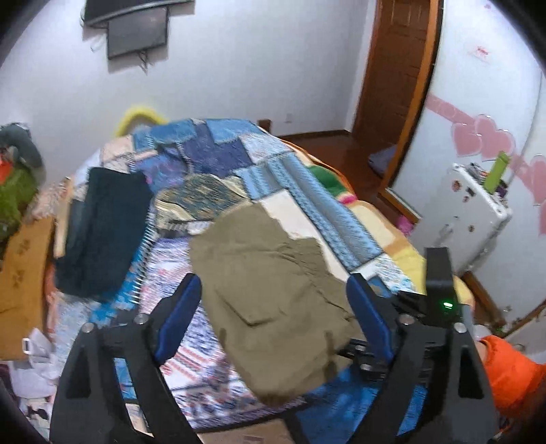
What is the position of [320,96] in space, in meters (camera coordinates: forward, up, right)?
(1.796, 1.232, 0.461)

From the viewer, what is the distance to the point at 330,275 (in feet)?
1.017

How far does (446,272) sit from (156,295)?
1.114 feet

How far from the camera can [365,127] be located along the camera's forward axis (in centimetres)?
200.4

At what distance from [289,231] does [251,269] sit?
0.167 meters

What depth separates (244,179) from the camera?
0.573 metres

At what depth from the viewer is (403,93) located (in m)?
1.431

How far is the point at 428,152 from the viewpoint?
1.003 m

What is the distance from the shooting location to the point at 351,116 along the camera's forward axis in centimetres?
212.5

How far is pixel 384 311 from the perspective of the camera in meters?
0.077

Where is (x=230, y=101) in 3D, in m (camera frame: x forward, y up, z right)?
(1.419, 0.916, -0.334)

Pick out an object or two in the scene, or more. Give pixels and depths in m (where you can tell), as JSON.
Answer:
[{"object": "patchwork bedspread", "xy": [218, 154], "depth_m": 0.643}, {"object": "cardboard box", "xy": [20, 266]}, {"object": "dark navy garment", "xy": [99, 232], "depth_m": 0.349}, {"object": "orange sleeve", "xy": [504, 369]}, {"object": "white cabinet", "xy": [478, 218]}]

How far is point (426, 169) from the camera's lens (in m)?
1.060

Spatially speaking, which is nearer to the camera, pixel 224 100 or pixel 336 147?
pixel 224 100

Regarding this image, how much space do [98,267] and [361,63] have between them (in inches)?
101.87

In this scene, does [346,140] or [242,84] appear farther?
[346,140]

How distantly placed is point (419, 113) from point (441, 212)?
2.146ft

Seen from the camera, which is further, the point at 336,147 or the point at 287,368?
the point at 336,147
